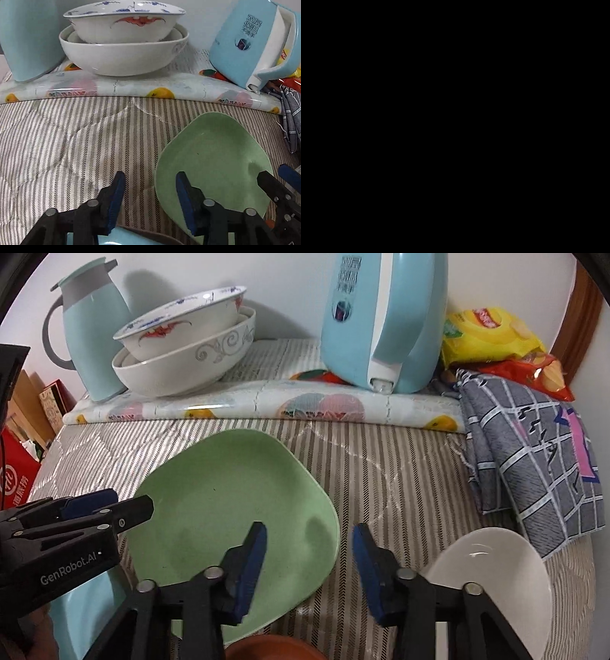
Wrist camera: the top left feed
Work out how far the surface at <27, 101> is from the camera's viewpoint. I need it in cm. 17.4 cm
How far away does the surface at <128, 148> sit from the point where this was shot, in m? 0.159 m
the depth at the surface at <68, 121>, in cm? 16.7 cm
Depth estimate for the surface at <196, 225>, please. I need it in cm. 5.9 cm
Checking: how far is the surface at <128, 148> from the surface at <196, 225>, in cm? 11.4 cm
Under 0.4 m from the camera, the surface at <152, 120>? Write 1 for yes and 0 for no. 1
